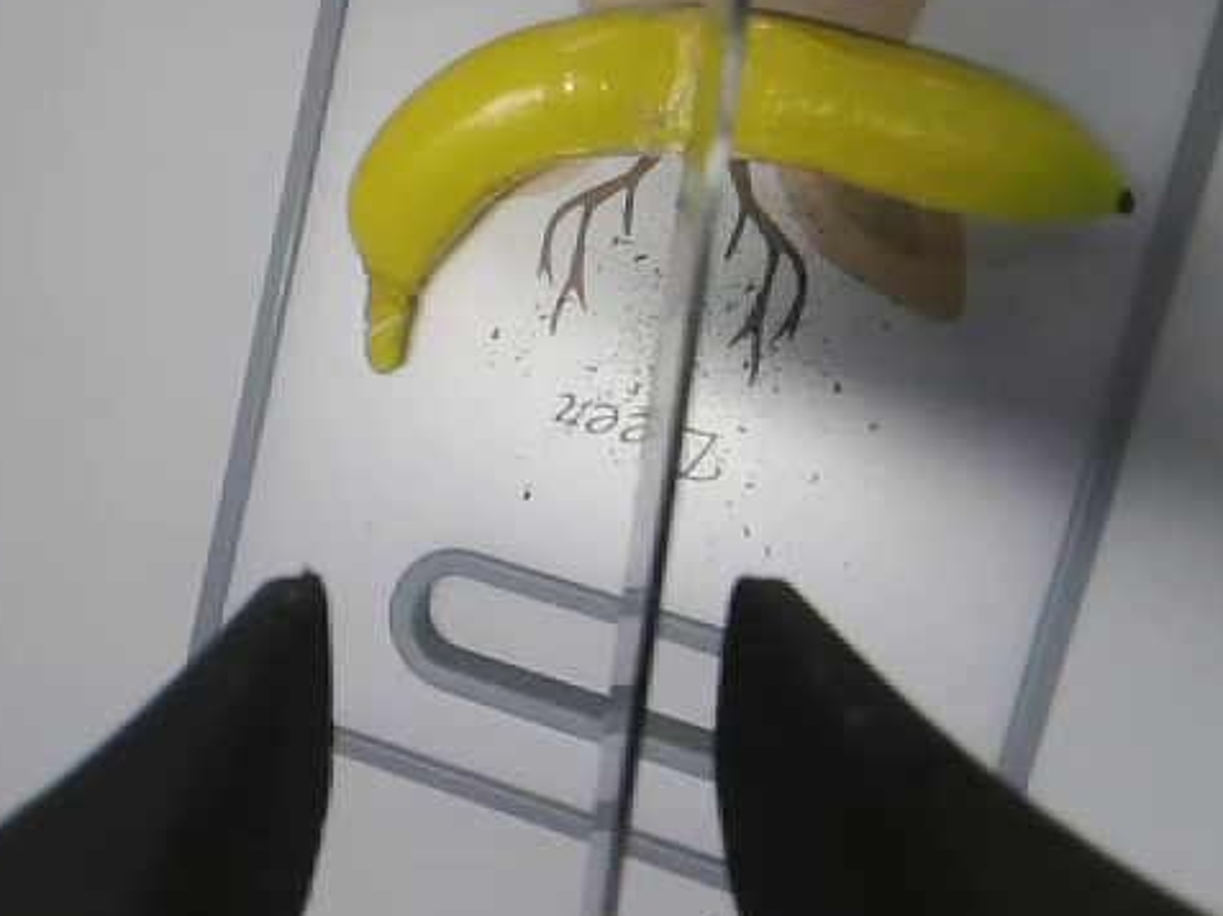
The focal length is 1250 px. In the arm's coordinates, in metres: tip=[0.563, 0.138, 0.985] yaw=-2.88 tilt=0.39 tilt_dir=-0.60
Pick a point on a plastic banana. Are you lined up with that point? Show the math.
Plastic banana: pixel (908, 121)
Where the gripper would land: (726, 409)
Gap right in the image ~ 0.041 m
Gap up in the image ~ 0.071 m
Image right, in the arm's axes = (cos(yaw), sin(yaw)) = (cos(-2.88), sin(-2.88)) = (-0.966, -0.259)
Image up, in the arm's axes = (-sin(yaw), cos(yaw)) = (0.259, -0.966)
Move = gap right * image right + gap up * image up = 0.041 * (-0.966, -0.259) + 0.071 * (0.259, -0.966) = (-0.021, -0.079) m
New position = tip + move = (0.563, 0.138) + (-0.021, -0.079) = (0.542, 0.059) m
Distance to move = sqrt((-0.021)**2 + (-0.079)**2) = 0.082 m
Lined up (within 0.02 m)? 0.082 >= 0.02, so no
